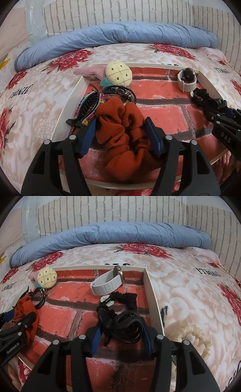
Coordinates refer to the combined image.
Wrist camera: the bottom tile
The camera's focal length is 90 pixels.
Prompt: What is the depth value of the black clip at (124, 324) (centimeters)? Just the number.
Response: 8.7

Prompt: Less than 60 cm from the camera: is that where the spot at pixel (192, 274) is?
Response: Yep

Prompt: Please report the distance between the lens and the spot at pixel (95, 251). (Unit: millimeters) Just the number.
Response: 390

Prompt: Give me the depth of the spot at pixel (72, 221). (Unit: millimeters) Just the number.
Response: 646

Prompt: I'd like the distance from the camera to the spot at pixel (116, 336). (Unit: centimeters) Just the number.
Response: 9.6

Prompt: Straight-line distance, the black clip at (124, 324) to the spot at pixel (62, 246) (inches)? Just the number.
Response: 25.2

